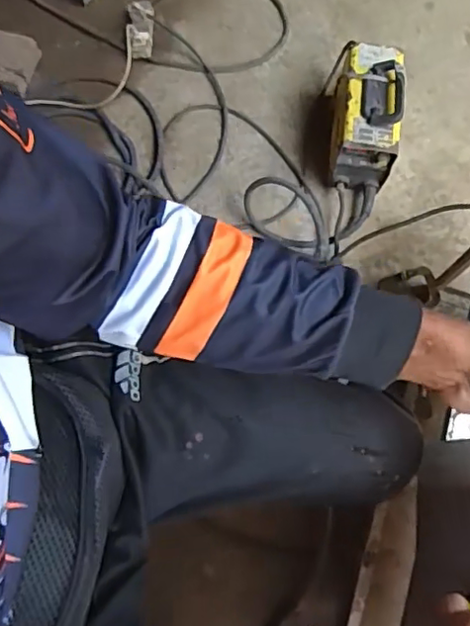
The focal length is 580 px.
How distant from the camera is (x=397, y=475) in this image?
538 mm

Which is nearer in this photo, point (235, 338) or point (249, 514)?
point (235, 338)

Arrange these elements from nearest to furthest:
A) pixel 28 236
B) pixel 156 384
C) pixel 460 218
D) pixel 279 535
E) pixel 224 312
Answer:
pixel 28 236
pixel 224 312
pixel 156 384
pixel 279 535
pixel 460 218

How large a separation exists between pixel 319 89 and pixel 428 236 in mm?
383

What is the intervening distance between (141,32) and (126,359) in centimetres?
88.4

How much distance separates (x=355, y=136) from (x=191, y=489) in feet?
2.22

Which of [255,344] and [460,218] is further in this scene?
[460,218]

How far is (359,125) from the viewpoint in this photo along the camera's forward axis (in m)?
0.97

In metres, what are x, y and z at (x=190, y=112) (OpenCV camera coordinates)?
(-0.090, -0.414, 1.165)

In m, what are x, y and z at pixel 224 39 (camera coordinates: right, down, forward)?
(-0.022, -0.581, 1.178)

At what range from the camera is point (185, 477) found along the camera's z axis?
20.52 inches

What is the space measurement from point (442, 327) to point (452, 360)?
0.90 inches

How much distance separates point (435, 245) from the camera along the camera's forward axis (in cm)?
110.8

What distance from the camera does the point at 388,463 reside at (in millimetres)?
533

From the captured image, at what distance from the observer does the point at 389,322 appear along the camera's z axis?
413mm

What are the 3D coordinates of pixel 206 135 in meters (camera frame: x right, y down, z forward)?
(-0.057, -0.364, 1.162)

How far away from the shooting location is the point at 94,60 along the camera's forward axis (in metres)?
1.18

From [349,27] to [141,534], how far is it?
1.13 meters

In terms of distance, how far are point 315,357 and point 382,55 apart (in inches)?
31.05

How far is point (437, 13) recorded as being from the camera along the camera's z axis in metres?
1.19

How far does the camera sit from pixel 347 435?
0.54 metres

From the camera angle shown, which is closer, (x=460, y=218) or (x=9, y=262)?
(x=9, y=262)

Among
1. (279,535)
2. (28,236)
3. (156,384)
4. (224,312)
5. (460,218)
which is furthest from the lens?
(460,218)
